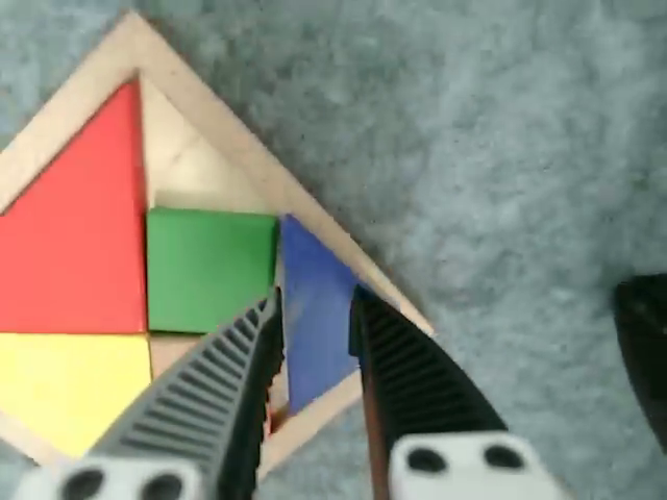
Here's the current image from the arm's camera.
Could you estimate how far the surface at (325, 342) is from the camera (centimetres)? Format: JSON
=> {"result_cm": 14.5}
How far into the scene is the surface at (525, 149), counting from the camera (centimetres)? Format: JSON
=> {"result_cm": 13.2}
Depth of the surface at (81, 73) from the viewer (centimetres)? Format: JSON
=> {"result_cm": 11.8}
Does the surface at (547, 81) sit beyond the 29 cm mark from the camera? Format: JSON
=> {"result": false}
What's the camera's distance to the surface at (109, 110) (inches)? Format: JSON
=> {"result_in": 4.7}
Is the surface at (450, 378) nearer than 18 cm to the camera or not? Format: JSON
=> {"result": true}
